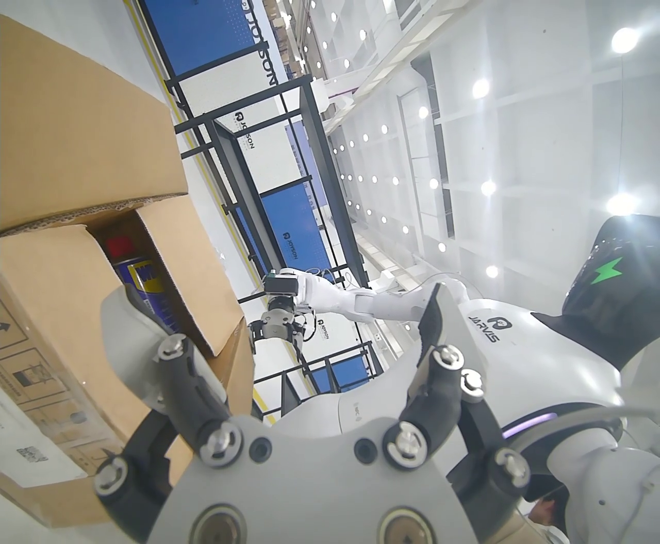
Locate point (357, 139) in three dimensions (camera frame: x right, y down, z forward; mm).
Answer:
(1051, -3476, 6173)

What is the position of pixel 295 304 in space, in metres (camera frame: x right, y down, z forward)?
(-0.049, 0.069, 0.603)

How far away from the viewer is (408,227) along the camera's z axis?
5.917 metres

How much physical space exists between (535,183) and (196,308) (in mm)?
5052

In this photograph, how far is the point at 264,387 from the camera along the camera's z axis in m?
2.401

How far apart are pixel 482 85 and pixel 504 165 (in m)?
1.288

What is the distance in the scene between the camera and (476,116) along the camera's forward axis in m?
3.919

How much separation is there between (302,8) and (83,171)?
22.988 ft

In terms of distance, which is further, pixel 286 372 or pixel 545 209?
pixel 545 209

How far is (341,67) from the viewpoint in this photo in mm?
5147

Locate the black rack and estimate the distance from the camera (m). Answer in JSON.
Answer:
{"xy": [326, 154], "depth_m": 0.851}

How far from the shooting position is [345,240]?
1.064 metres

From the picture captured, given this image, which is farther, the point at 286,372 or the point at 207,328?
the point at 286,372

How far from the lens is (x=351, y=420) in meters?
0.472

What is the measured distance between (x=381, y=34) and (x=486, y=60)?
180.8cm

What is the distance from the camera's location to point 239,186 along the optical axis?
862mm

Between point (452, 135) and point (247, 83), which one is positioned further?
point (452, 135)

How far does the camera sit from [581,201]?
3.206 m
